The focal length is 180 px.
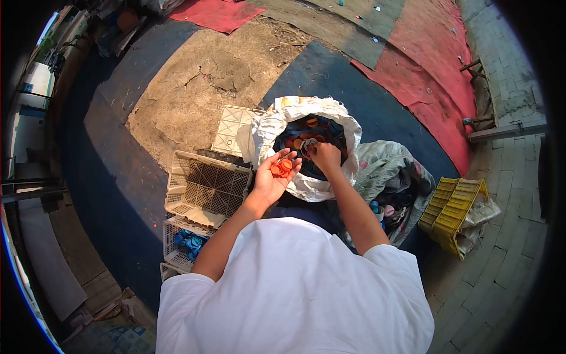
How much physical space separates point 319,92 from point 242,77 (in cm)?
70.2

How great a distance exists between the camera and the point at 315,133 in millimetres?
656

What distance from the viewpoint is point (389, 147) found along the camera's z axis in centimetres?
72.0

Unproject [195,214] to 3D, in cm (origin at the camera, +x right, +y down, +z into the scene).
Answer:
(-47.1, 20.7, 95.1)

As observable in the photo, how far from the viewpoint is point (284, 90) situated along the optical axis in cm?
144.8

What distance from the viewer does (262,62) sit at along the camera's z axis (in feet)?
4.617

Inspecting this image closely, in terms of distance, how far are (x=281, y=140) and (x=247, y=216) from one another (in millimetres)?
316

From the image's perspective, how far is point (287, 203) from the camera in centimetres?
62.8

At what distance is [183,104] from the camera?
57.86 inches

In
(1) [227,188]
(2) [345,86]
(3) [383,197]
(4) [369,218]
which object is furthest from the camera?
(2) [345,86]

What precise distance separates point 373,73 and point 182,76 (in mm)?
1930

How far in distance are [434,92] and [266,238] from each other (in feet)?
8.199

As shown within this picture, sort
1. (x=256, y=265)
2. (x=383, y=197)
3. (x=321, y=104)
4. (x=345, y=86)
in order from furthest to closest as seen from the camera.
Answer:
(x=345, y=86) → (x=383, y=197) → (x=321, y=104) → (x=256, y=265)

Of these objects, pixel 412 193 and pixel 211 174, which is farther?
pixel 211 174

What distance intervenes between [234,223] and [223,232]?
0.038 metres

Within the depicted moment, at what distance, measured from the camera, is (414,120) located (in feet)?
4.589

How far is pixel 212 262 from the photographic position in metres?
0.370

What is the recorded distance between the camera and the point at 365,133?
4.522 feet

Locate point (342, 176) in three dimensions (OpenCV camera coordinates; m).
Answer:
(0.191, -0.004, 0.505)

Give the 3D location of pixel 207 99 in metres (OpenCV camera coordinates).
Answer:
(-0.649, -0.728, 1.480)

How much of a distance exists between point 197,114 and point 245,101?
0.462 meters

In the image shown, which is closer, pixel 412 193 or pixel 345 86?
pixel 412 193

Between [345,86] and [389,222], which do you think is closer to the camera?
[389,222]
